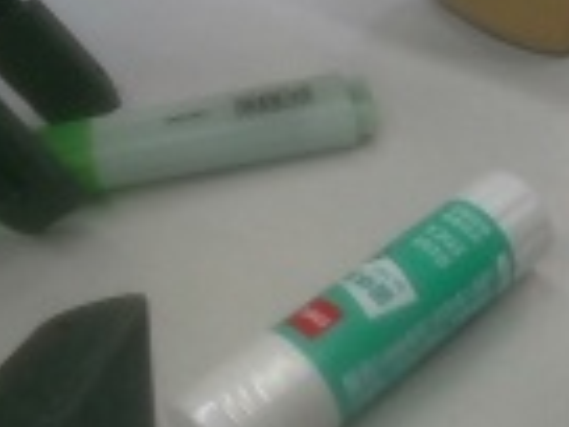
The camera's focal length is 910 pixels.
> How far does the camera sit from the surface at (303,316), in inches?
Depth: 7.4 inches.
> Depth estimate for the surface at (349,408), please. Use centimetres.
Looks like 18.5 centimetres.
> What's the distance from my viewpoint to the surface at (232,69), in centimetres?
31.5 centimetres from the camera.
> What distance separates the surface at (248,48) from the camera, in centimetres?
Depth: 32.3 centimetres.
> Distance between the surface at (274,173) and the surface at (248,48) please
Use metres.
Straight line: 0.071 metres.
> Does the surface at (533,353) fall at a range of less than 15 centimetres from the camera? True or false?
False.
